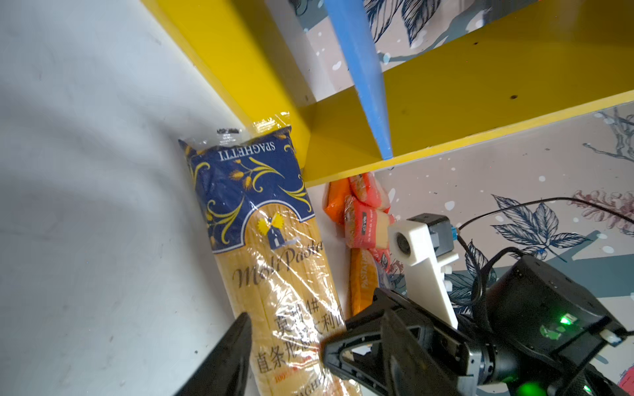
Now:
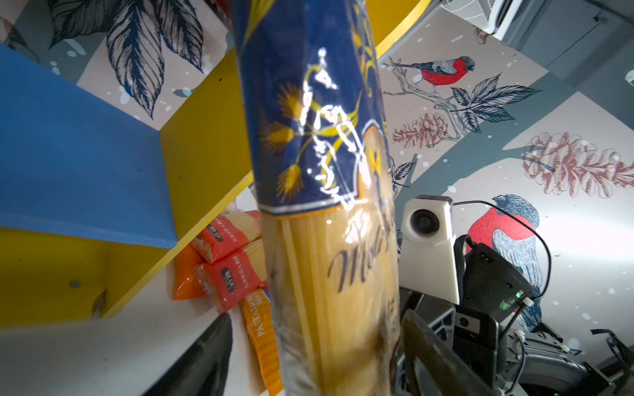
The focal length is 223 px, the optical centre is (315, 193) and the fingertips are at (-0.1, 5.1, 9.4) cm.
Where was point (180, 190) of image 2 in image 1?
[402, 121]
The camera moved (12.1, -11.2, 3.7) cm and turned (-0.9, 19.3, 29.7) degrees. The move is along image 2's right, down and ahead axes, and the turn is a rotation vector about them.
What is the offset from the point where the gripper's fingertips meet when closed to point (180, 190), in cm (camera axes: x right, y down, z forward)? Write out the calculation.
Match in image 1: (402, 121)
Lens distortion: small
Corrected for the turn = (402, 121) rotated by (0.9, -19.3, -29.7) degrees = (281, 106)
Disparity in x = 281 - 180 = 101 px
Pixels from centre = 281 - 315 = -34 px
Depth = (focal length · move right - pixels from centre · move ahead) / disparity = (223 · 12.1 - (-34) · 3.7) / 101 = (2698.3 - (-125.8)) / 101 = 2824.1 / 101 = 28.0 cm
Right of the camera ≈ -17.0 cm
Down from the camera ≈ -0.2 cm
From the fingertips = (right, down, depth) - fingertips = (-17.0, -0.2, 28.0) - (-0.1, 5.1, 9.4) = (-16.9, -5.3, 18.6) cm
Between the fingers? no
